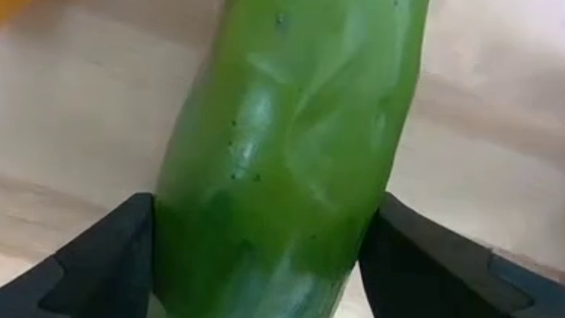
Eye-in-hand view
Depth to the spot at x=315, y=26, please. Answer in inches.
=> Approx. 3.3 inches.
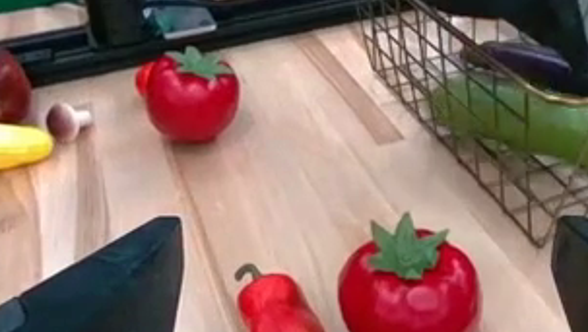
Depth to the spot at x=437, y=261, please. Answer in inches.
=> Approx. 11.6 inches.
